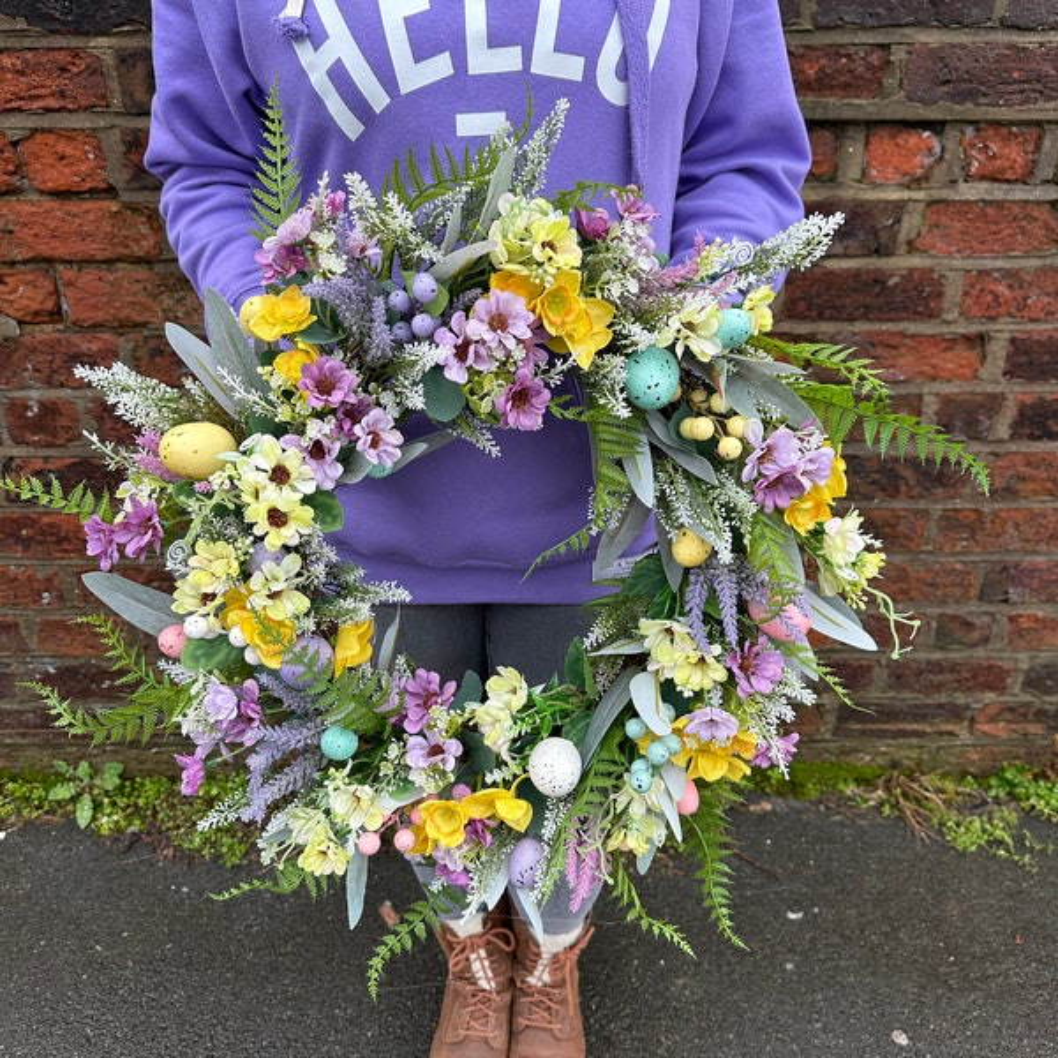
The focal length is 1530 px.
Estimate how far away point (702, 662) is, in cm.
116.6
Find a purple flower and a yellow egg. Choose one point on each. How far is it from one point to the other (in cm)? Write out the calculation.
Purple flower: pixel (785, 464), depth: about 108.2 cm
Yellow egg: pixel (194, 450), depth: about 107.4 cm
Gap in the image plane: about 41.6 cm
Depth gap = 108.2 - 107.4 = 0.8 cm
Total distance = sqrt(gap in the image plane^2 + depth gap^2) = sqrt(41.6^2 + 0.8^2) = 41.6 cm
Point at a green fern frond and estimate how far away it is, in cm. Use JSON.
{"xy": [889, 431], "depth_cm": 107.3}
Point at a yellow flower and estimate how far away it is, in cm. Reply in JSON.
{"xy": [563, 312], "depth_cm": 105.1}
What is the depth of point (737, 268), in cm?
110.2
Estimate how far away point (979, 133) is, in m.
1.50
